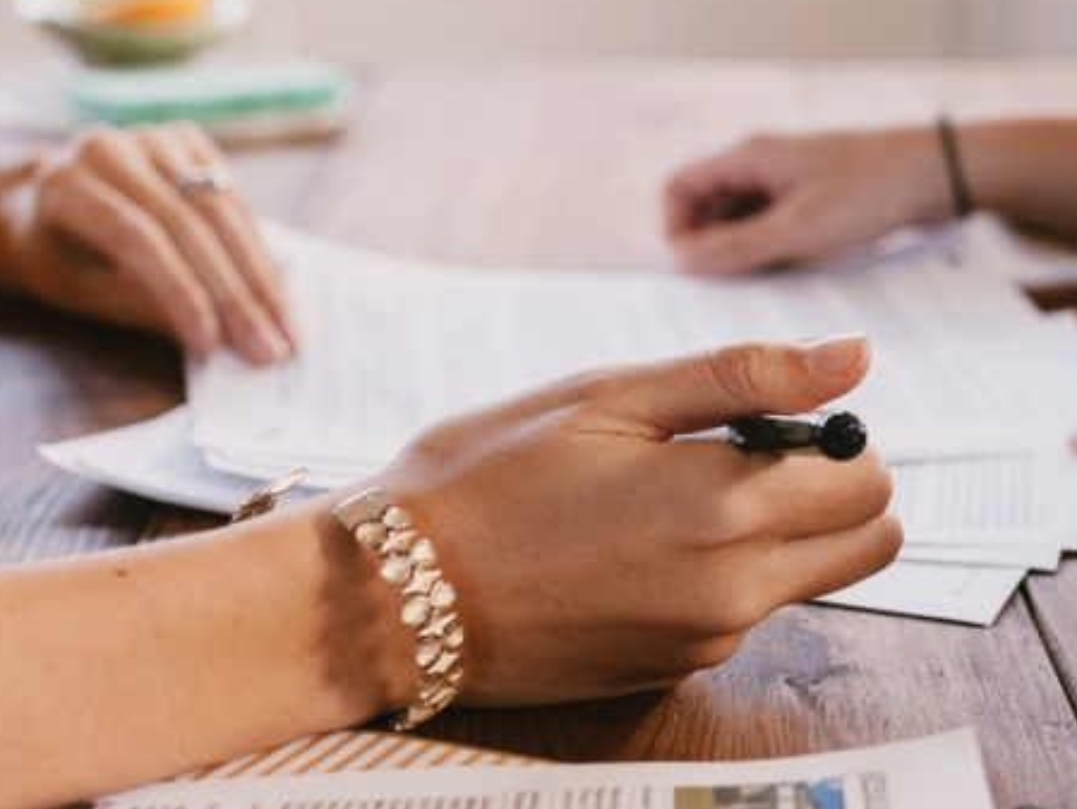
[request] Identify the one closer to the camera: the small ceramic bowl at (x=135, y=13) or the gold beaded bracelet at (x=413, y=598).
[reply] the gold beaded bracelet
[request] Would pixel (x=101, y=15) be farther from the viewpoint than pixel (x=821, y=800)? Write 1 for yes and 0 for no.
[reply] 1
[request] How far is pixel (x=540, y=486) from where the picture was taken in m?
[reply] about 0.877 metres
